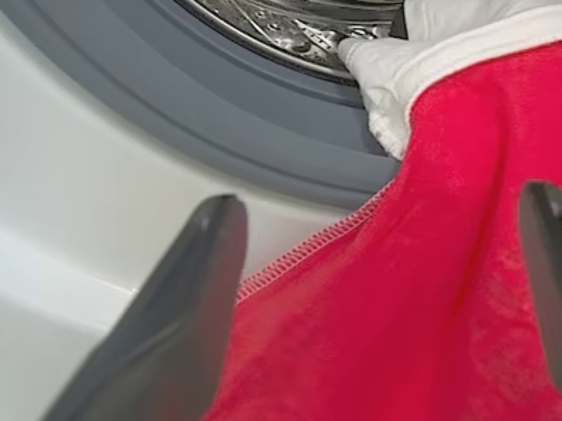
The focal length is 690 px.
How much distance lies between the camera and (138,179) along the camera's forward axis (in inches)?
9.13

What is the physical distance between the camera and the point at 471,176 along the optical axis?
217mm

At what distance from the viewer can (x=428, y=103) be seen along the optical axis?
22.0 centimetres

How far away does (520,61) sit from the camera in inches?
8.52

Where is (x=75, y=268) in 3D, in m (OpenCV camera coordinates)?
(-0.069, 0.018, 0.254)

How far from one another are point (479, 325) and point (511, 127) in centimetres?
6.8

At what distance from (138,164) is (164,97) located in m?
0.027

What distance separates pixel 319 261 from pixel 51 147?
3.54 inches

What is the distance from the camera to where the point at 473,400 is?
0.245m

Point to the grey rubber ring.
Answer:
[65,58]

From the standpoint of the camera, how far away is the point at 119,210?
24.1cm

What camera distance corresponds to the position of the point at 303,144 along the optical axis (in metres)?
0.228

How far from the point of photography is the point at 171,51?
21.1 cm

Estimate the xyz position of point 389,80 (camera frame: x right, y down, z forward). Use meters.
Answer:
(0.038, -0.045, 0.238)

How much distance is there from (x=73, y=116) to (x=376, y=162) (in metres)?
0.096
